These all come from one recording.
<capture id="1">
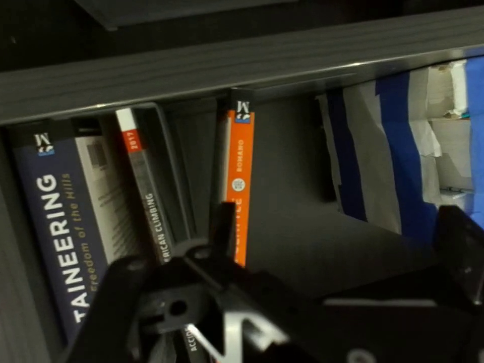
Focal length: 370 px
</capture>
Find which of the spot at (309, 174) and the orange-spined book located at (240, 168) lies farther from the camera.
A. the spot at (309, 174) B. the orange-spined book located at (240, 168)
A
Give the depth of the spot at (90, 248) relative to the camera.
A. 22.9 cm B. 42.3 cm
A
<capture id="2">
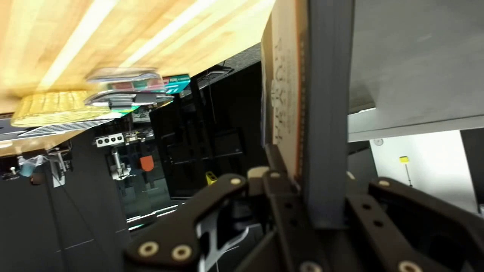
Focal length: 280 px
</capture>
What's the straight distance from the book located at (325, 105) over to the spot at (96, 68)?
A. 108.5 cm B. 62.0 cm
B
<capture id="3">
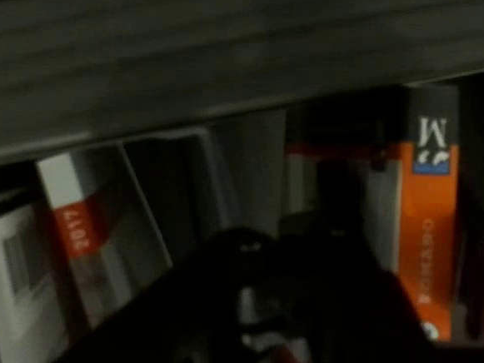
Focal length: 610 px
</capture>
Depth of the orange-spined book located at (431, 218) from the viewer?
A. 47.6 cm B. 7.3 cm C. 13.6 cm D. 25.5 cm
C
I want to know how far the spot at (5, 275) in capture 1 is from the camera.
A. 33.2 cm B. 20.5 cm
B
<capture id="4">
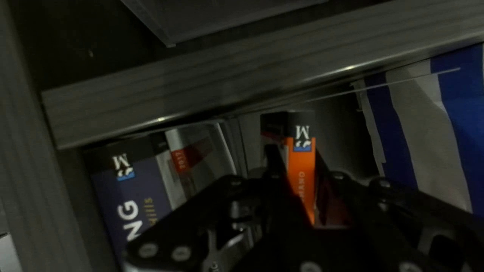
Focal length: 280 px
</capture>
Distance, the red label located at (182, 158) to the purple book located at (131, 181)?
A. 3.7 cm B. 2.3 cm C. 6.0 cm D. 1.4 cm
A
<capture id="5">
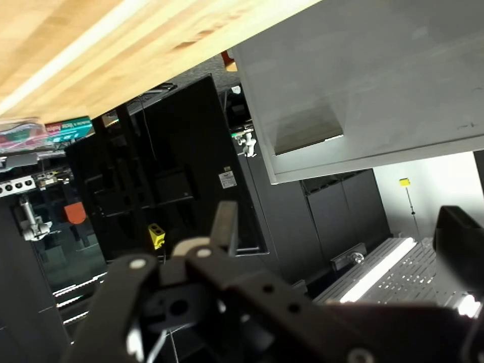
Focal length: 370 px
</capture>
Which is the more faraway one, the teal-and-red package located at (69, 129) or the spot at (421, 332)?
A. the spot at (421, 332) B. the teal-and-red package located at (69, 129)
B
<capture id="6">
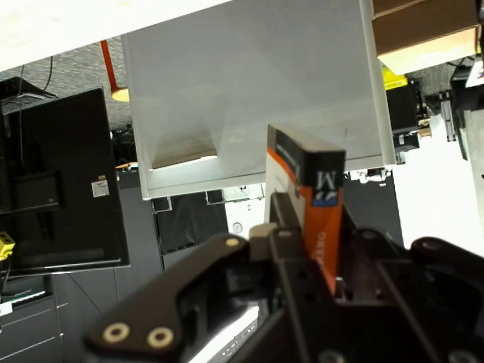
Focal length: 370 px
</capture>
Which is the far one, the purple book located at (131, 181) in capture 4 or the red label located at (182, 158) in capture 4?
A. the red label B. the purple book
A
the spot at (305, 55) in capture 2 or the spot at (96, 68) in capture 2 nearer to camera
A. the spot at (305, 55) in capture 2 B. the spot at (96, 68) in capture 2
A
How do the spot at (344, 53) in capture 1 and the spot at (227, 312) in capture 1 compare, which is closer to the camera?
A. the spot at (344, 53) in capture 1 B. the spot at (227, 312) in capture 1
B
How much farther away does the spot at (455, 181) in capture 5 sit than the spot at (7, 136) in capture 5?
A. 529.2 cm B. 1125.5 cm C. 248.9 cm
A
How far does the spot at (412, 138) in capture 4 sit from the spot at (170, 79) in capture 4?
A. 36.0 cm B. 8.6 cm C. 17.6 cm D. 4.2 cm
A
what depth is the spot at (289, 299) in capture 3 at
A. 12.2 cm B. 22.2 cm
A
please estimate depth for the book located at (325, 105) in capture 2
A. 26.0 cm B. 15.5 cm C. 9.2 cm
C
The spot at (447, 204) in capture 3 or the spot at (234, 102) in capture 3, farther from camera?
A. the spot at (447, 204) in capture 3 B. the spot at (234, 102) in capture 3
A
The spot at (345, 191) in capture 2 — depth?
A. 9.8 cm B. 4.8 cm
A
